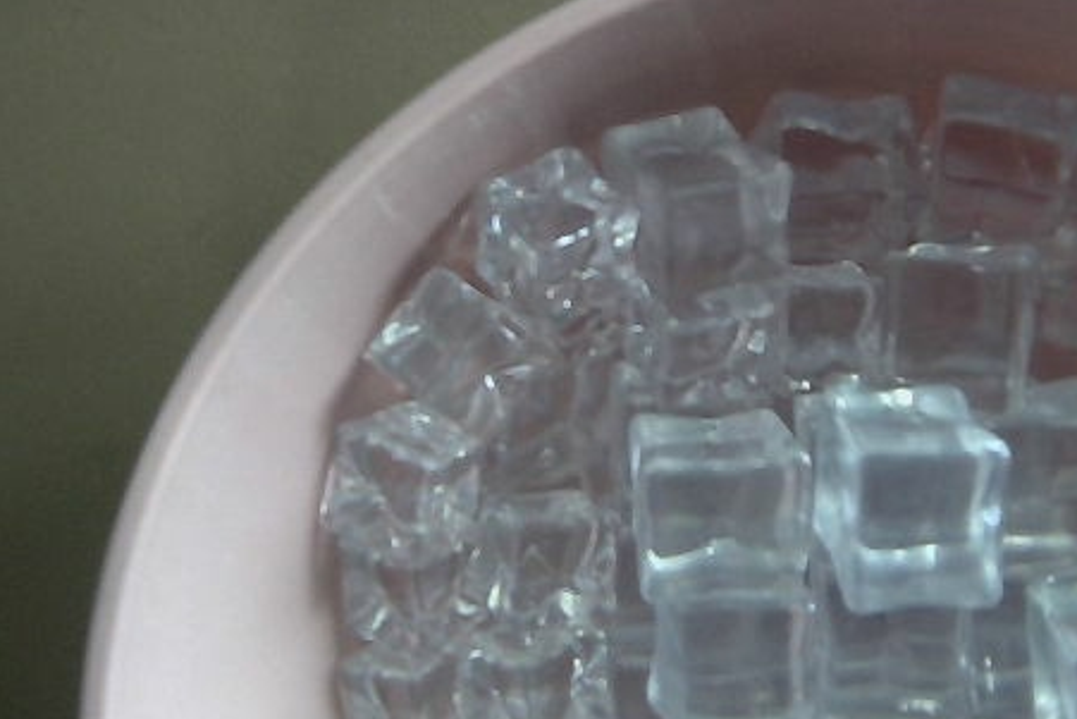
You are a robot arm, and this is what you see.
Prompt: Does the ice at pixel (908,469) measure less than 5.5 cm in width? Format: JSON
Response: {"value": true}

Prompt: Please say which way the ice must be moved horizontally for it to be centred in this photo. Format: JSON
Response: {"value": "left"}

